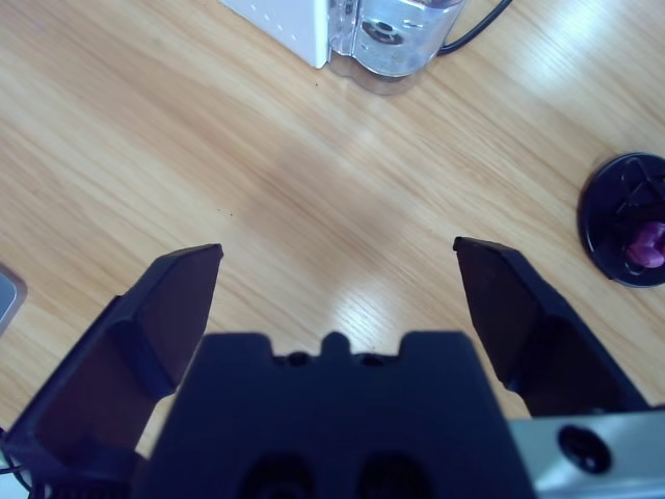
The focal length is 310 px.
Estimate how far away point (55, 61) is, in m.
0.23
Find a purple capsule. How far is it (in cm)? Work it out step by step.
Pixel: (644, 244)
Edges: (645, 222), (645, 267)
Span in pixels = 267 - 222 = 45 px
Real span ≈ 3.2 cm
Depth = focal length × real span / span in pixels = 310 × 3.2 / 45 = 22.0 cm
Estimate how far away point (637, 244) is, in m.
0.22
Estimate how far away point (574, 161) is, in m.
0.25
